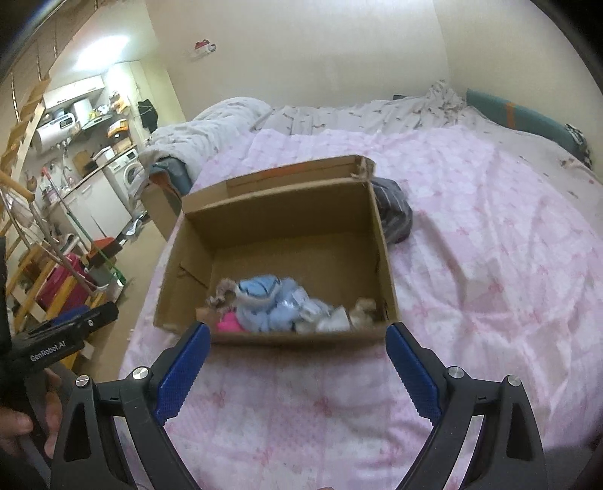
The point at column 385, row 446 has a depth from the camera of 16.3 cm.
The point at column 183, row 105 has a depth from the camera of 138.7 cm.
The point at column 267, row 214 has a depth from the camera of 33.5 cm.
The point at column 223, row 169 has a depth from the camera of 66.8 cm.
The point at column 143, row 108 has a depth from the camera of 213.7 cm.
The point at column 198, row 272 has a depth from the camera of 35.5 cm.
